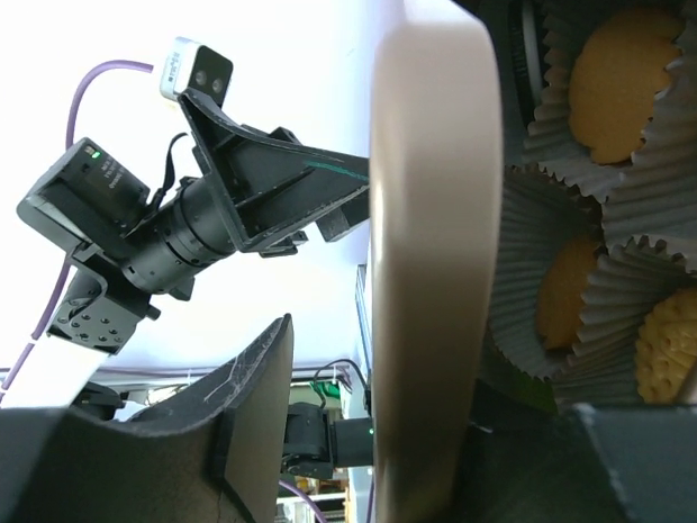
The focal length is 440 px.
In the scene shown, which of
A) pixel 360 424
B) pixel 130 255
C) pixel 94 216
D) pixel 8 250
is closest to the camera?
pixel 94 216

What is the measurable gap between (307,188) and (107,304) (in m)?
0.19

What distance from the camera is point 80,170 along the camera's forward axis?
278 millimetres

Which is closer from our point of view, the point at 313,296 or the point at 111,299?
the point at 111,299

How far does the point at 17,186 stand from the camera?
0.64 metres

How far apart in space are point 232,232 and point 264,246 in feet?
0.07

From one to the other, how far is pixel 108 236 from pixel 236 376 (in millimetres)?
255

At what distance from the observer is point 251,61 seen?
0.57 metres

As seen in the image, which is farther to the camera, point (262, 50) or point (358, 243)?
point (358, 243)

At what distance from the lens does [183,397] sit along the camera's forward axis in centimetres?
8.1

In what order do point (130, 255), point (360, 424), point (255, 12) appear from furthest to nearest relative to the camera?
1. point (360, 424)
2. point (255, 12)
3. point (130, 255)

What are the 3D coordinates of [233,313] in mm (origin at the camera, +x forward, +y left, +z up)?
(863, 227, -102)

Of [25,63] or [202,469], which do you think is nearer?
[202,469]

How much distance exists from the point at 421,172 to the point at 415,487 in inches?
1.91

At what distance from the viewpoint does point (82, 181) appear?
27.8 centimetres

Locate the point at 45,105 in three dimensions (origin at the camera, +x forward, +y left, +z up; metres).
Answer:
(0.571, 0.399, 0.206)

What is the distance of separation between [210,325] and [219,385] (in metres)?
0.84

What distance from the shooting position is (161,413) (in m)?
0.07

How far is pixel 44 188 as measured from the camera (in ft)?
0.89

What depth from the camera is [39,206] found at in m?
0.28

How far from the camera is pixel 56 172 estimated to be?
0.27 meters

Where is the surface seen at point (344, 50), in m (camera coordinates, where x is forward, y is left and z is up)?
(0.569, 0.005, 0.274)

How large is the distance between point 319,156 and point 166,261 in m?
0.15
